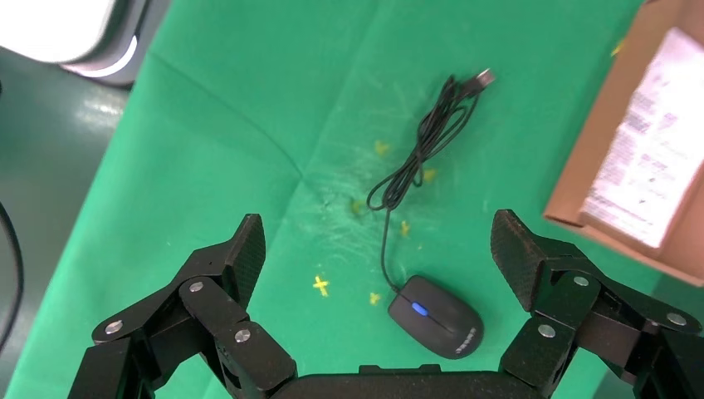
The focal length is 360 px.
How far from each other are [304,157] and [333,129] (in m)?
0.04

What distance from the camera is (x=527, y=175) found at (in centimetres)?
36.9

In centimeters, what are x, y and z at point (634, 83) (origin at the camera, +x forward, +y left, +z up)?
(33.7, -26.3, 11.3)

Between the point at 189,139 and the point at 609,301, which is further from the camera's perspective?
the point at 189,139

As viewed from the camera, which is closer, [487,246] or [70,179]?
[70,179]

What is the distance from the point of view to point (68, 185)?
1.017 ft

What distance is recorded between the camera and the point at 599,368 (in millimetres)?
434

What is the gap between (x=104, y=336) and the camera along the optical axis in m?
0.08

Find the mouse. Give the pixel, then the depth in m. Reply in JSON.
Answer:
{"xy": [436, 317], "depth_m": 0.351}

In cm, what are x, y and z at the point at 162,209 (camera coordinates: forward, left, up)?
(30.5, 16.3, -0.5)

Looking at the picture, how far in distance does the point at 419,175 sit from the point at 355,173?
0.06 m

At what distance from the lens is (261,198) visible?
31.9cm

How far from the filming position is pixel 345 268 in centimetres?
34.8

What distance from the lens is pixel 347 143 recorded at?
0.32m

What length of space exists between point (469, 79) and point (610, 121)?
0.485 feet

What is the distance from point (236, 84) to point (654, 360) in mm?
303

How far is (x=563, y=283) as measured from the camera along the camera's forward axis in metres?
0.10

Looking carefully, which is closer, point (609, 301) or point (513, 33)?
point (609, 301)
